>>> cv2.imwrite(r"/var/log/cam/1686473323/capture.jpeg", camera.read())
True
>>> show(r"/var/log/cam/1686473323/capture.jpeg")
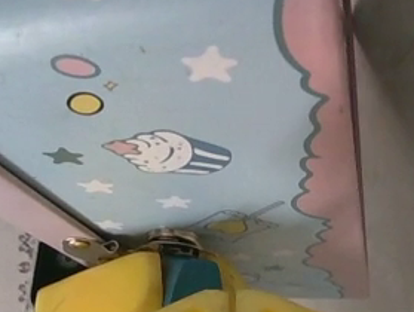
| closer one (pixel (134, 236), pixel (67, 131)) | pixel (67, 131) |
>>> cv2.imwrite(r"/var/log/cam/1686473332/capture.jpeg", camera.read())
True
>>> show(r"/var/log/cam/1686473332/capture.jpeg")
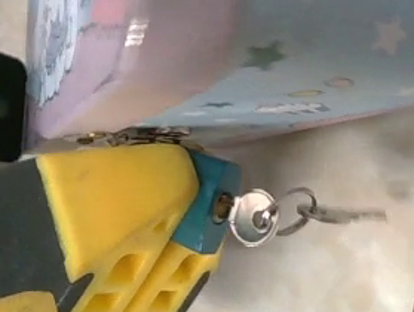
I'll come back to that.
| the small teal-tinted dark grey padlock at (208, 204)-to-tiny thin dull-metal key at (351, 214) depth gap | 3 cm |
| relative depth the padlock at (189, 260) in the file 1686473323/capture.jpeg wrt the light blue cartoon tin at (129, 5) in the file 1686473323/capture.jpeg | 6 cm |
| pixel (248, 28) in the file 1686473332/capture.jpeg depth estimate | 9 cm |
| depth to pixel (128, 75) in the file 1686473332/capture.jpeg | 9 cm |
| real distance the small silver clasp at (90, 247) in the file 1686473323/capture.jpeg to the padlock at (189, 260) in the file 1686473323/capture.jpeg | 2 cm |
